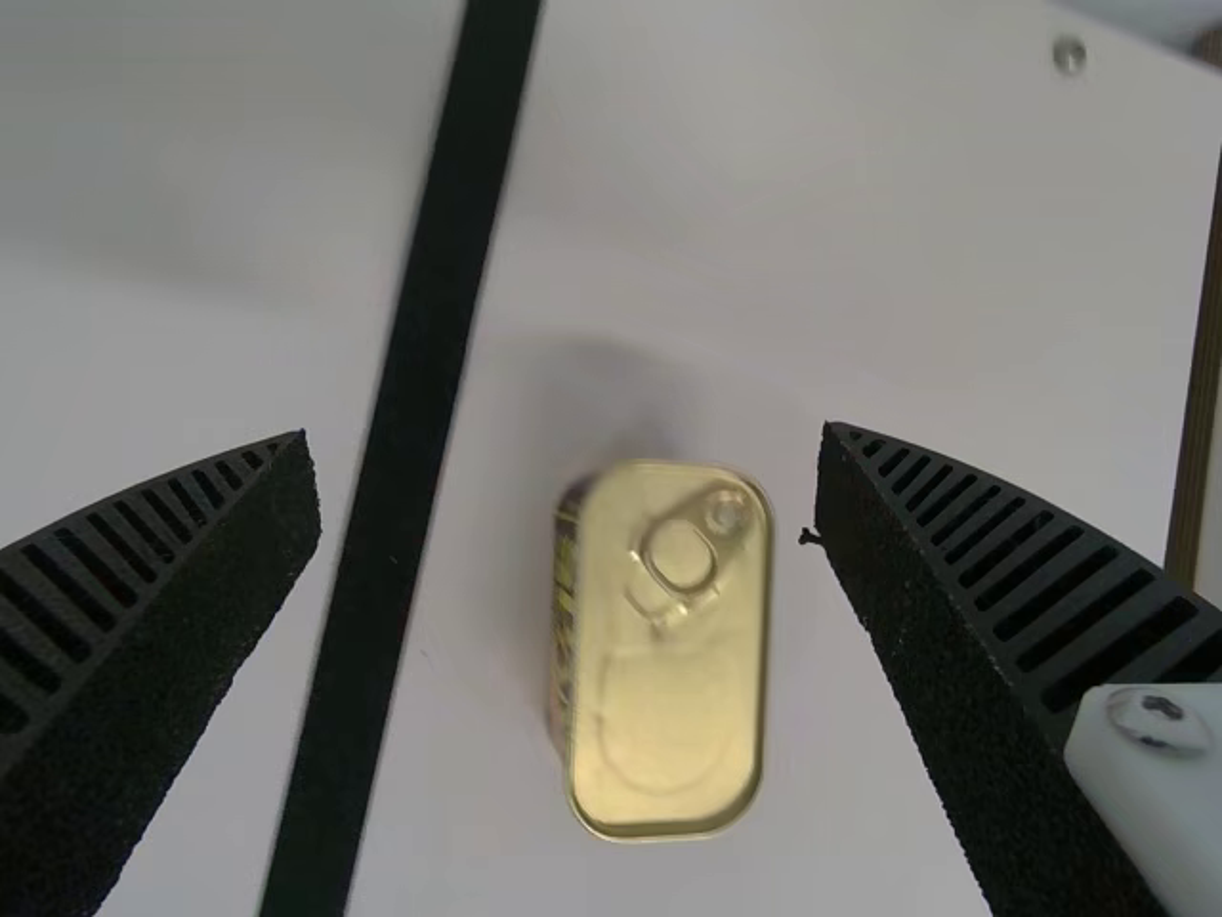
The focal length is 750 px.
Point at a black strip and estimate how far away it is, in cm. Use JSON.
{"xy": [405, 447], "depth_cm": 23.0}
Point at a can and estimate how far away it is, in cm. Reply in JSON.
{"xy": [663, 543], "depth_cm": 20.4}
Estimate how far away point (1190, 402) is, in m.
0.308
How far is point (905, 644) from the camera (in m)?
0.091
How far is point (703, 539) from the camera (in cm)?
20.6
